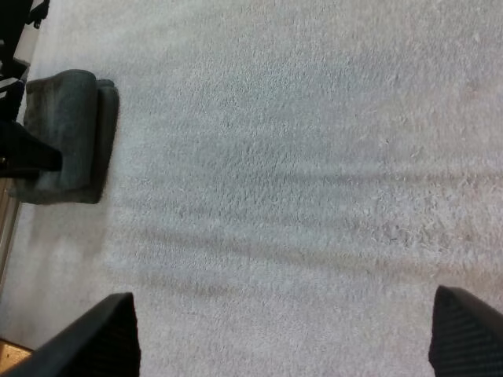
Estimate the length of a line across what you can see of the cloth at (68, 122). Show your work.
Real size: about 16.4 cm
Edges: (57, 202), (76, 70)
Size in pixels = sqrt((76 - 57)^2 + (202 - 70)^2) = 133 px
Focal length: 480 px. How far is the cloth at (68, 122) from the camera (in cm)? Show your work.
Depth = focal length * real size / size in pixels = 480 * 16.4 / 133 = 59.2 cm
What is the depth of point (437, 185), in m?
0.347
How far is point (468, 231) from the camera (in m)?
0.328
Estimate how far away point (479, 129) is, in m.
0.339
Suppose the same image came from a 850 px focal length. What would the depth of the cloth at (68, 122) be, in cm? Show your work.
Depth = focal length * real size / size in pixels = 850 * 16.4 / 133 = 104.8 cm
